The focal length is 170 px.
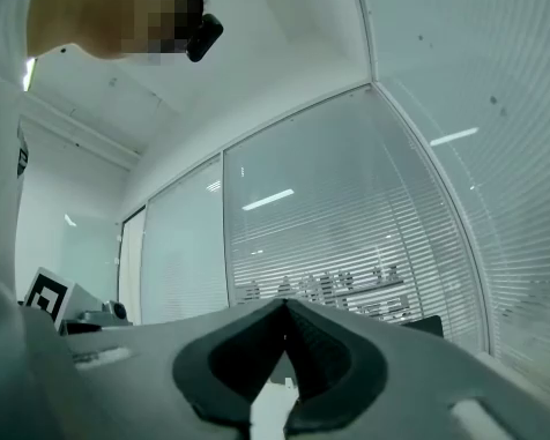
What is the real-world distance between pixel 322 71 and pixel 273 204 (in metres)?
1.08

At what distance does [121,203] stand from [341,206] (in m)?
3.13

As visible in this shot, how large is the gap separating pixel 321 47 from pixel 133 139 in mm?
2724

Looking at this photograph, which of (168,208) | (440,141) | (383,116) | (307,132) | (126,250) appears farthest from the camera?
(126,250)

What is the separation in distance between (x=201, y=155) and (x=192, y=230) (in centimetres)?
65.2

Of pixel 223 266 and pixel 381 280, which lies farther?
pixel 223 266

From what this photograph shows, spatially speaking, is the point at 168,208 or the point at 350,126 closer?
the point at 350,126

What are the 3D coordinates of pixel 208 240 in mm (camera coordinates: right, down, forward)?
(-425, 135, 1102)

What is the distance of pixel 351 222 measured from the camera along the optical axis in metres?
0.72

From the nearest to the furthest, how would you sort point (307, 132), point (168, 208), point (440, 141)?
point (440, 141)
point (307, 132)
point (168, 208)

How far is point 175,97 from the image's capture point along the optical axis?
1766 millimetres

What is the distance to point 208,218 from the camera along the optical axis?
1151 mm

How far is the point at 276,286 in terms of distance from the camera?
2.655 feet

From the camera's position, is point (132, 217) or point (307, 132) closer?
point (307, 132)

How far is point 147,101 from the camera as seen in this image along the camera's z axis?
1.74m

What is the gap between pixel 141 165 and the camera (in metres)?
2.23

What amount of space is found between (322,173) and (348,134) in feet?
0.86

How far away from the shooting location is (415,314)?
20.26 inches

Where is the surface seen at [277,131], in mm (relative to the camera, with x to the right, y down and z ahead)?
(14, -570, 1054)

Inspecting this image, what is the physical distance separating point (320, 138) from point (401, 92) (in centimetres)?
50.7

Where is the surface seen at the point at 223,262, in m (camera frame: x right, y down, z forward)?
(-0.297, 0.247, 0.997)

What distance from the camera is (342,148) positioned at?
81.8 cm

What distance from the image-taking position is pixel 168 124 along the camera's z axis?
6.841 ft
